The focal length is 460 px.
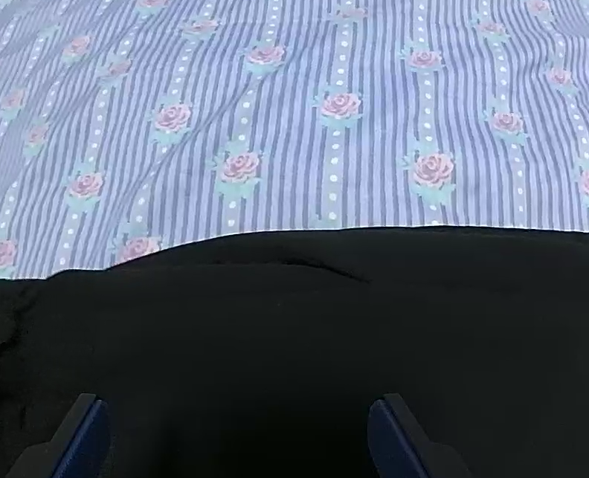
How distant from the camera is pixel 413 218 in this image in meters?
0.220

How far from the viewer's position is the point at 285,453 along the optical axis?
6.35 inches

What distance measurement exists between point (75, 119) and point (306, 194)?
166 millimetres

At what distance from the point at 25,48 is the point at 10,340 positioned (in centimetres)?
27.1

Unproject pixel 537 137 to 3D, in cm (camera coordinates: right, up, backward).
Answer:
(14.2, 6.1, -23.5)

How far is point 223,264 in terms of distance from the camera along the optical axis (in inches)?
7.30

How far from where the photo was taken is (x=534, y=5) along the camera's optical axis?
284mm

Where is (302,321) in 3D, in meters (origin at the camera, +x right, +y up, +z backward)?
(0.003, -0.032, -0.179)

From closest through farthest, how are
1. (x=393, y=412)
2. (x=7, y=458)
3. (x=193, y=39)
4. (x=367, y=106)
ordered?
(x=393, y=412), (x=7, y=458), (x=367, y=106), (x=193, y=39)

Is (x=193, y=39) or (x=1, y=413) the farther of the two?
(x=193, y=39)

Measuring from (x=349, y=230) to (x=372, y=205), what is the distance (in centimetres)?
3.8

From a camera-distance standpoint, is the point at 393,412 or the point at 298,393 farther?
the point at 298,393

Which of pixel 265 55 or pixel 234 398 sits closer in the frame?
pixel 234 398

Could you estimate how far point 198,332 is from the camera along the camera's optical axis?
0.589ft

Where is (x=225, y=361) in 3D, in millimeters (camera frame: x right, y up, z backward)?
(-27, -49, -176)

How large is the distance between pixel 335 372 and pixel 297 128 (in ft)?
0.440

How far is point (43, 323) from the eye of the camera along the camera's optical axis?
0.606 feet

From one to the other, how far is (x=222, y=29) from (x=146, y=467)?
0.270 metres

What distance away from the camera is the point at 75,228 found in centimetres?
23.8

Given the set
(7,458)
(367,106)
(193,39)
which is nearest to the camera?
(7,458)

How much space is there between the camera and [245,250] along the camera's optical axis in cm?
18.6

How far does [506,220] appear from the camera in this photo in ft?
0.708

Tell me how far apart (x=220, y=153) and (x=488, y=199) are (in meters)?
0.144
